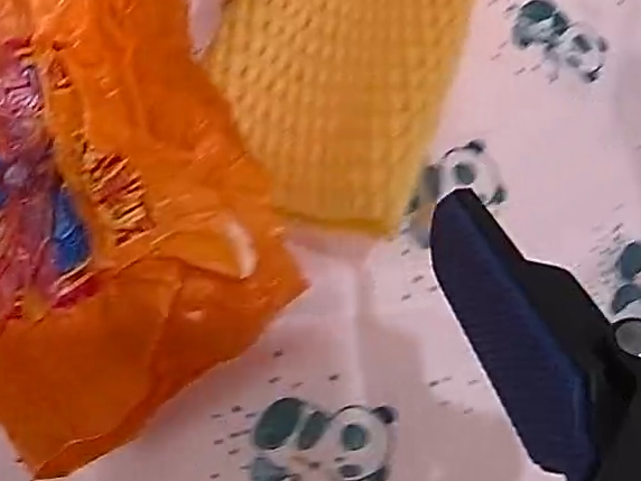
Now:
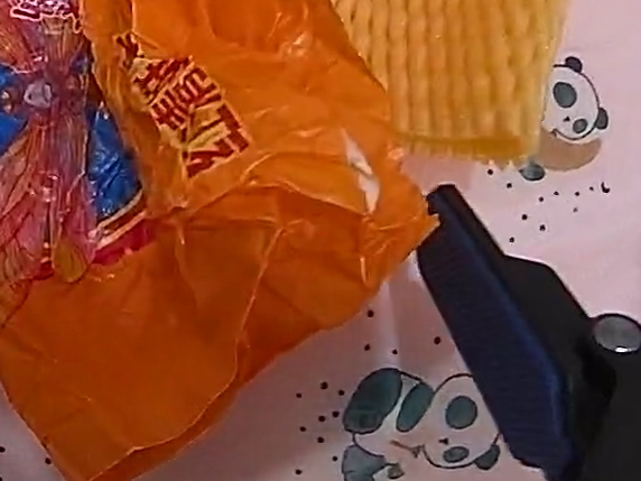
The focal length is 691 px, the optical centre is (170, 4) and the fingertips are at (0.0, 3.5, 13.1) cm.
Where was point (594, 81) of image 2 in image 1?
[495, 161]
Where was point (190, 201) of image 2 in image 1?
[116, 263]
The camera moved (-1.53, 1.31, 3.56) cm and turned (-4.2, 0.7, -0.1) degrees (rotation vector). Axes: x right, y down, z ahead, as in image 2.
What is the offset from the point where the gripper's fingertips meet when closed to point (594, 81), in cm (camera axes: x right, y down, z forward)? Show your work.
Match in image 1: (495, 161)
Lens distortion: too large to triangulate
Depth ≈ 15.0 cm
Right of the camera ≈ 10.7 cm
Down from the camera ≈ 1.9 cm
Offset = (right, down, depth) - fingertips = (10.7, 1.9, 15.0) - (0.0, 3.5, 13.1) = (10.7, -1.6, 1.9) cm
Between the fingers? no
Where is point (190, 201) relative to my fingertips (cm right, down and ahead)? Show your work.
Match in image 1: (116, 263)
Lens distortion: too large to triangulate
Depth ≈ 9.3 cm
Right of the camera = (x - centre x) · depth / focal length = (190 - 170) · 9.3 / 691 = 0.3 cm
Down from the camera = (y - centre y) · depth / focal length = (201 - 4) · 9.3 / 691 = 2.7 cm
Offset = (right, down, depth) - fingertips = (0.3, 2.7, 9.3) - (0.0, 3.5, 13.1) = (0.3, -0.8, -3.8) cm
Between the fingers? maybe
